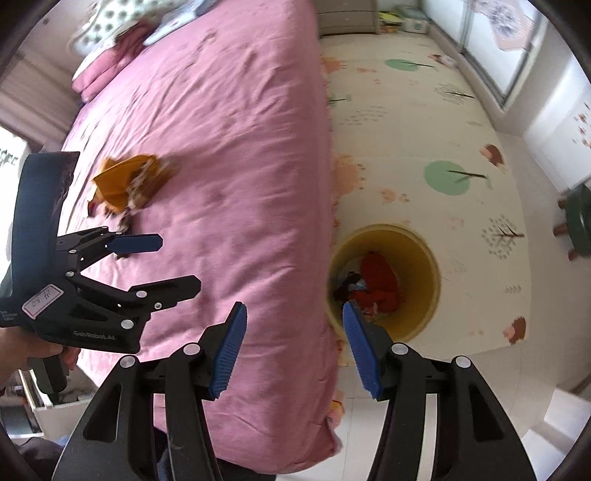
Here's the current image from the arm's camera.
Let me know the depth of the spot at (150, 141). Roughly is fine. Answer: 40 centimetres
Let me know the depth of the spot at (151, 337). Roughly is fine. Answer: 30 centimetres
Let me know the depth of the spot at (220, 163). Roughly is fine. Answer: 33 centimetres
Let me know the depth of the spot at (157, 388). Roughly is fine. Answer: 6 centimetres
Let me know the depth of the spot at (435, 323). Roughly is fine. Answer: 65 centimetres
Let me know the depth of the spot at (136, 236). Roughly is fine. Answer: 18 centimetres
